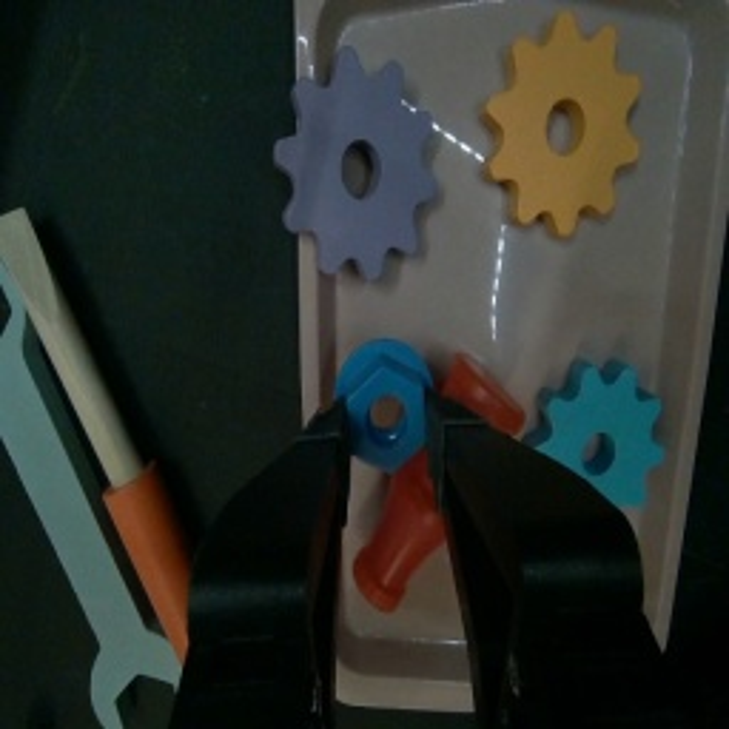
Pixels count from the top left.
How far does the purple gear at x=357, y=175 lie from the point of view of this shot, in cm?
15
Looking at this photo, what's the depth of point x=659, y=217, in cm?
15
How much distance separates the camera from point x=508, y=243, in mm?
151
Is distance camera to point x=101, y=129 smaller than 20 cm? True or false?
true
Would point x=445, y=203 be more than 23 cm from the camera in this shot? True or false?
false
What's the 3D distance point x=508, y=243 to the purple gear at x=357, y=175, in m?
0.05
